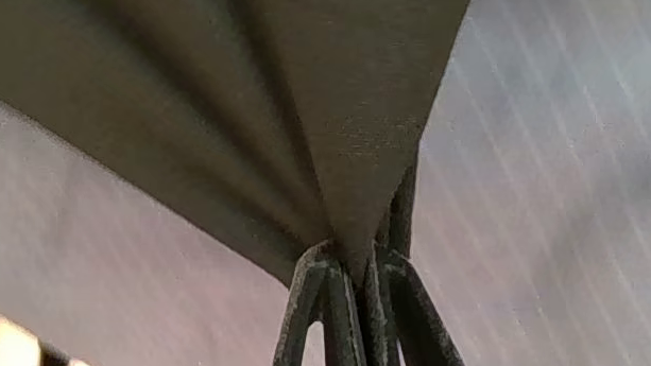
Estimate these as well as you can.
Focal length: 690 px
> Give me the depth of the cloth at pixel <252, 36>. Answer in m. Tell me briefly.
Estimated at 0.137 m.
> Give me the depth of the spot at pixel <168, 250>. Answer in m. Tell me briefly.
Estimated at 0.195 m.
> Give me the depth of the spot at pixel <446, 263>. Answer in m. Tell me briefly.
Estimated at 0.164 m.
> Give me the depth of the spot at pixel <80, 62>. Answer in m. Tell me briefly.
Estimated at 0.153 m.
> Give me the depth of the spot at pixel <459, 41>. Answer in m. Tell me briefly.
Estimated at 0.133 m.
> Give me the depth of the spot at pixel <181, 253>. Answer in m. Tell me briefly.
Estimated at 0.194 m.
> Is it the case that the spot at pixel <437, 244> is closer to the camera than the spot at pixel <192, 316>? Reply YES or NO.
YES
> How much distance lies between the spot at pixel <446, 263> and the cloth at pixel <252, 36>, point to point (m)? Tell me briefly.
Best guess: 0.070 m.
